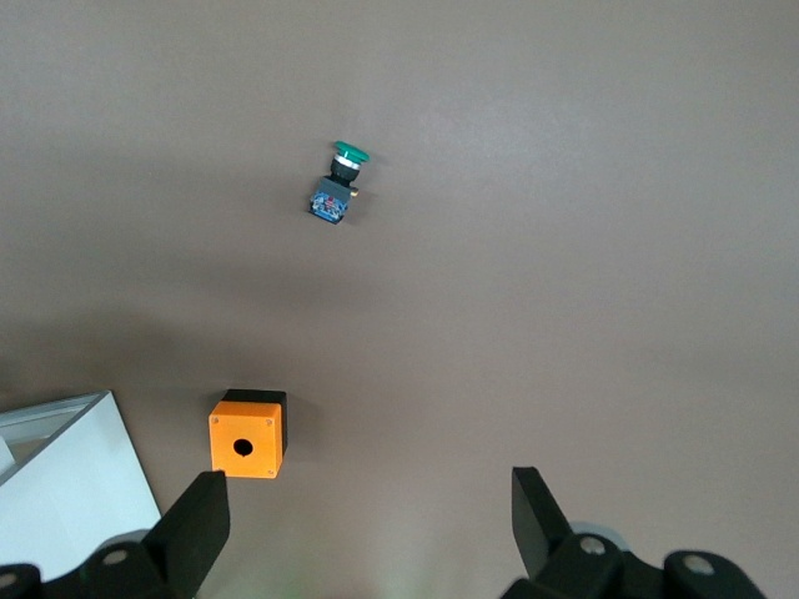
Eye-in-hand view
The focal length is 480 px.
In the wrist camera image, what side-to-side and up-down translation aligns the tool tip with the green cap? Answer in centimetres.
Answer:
Left by 3.7 centimetres and up by 17.0 centimetres
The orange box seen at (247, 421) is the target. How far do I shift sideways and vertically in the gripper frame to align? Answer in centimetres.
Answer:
Left by 15.5 centimetres and down by 11.3 centimetres
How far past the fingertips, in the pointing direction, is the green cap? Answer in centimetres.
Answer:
Approx. 33.8 centimetres
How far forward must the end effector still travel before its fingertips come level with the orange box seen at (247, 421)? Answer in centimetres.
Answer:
Approx. 35.3 centimetres
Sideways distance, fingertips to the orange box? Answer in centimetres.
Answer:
Left by 15.5 centimetres
